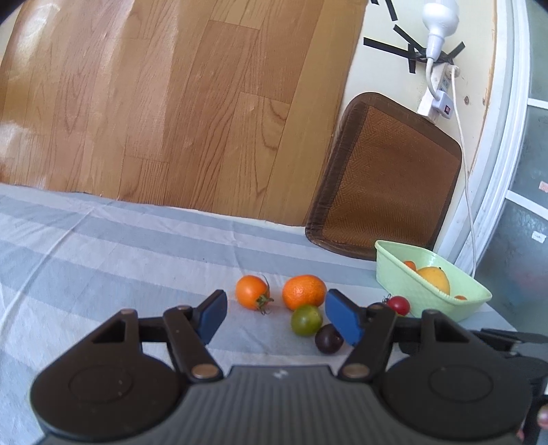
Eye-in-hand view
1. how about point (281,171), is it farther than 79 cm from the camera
No
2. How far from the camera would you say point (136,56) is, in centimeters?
29.4 cm
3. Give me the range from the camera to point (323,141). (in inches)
17.0 in
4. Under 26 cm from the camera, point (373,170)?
No
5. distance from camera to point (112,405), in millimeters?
37 mm
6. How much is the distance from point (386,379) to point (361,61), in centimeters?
50.9 cm
